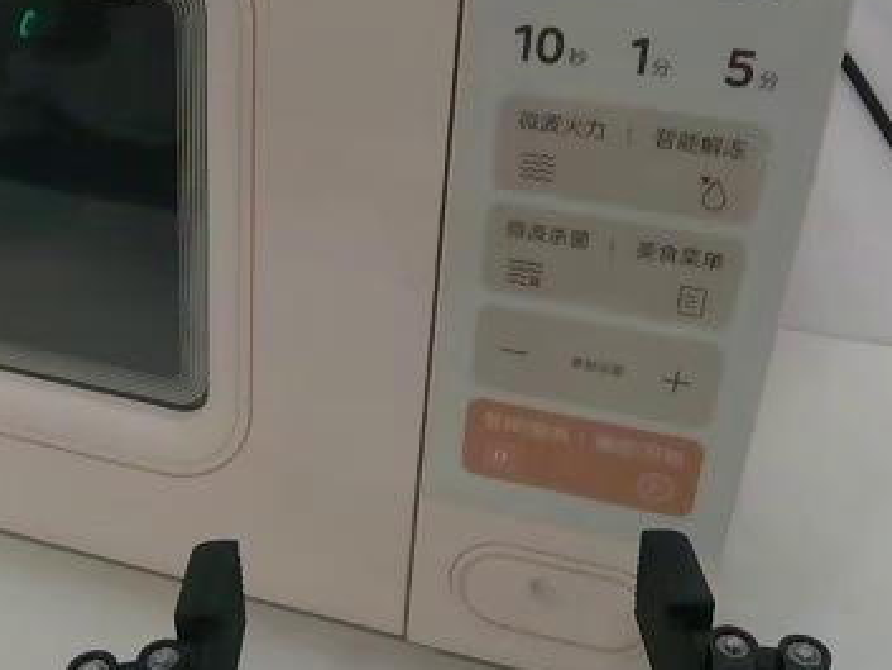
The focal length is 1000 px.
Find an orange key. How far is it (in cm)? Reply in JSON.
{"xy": [584, 458], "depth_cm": 25.5}
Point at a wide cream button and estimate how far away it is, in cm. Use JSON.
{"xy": [559, 582], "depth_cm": 27.1}
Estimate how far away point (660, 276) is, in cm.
23.2
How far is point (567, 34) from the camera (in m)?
0.219
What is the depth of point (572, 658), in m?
0.281
